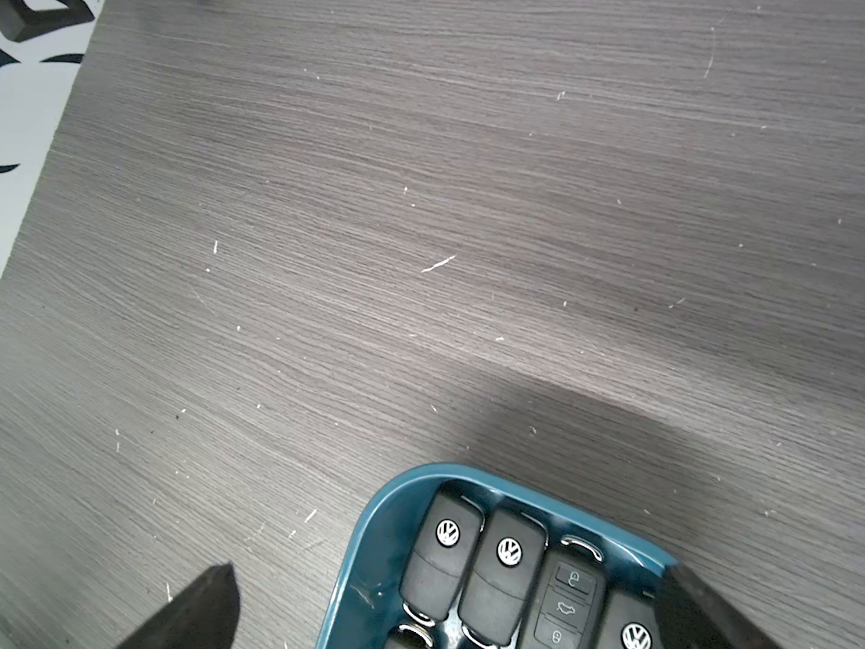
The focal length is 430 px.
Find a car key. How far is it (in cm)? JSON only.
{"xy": [514, 538], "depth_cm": 21.5}
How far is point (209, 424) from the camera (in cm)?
32.3
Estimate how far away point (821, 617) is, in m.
0.199
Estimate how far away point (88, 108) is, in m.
0.429
